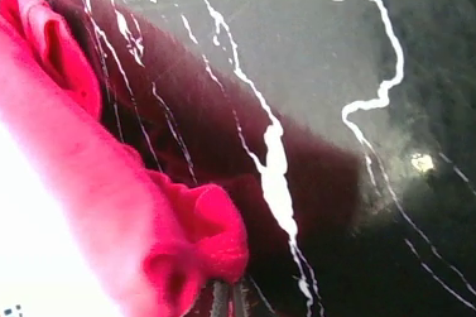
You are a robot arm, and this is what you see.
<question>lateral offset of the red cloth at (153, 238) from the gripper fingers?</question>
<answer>0.8 inches to the left</answer>
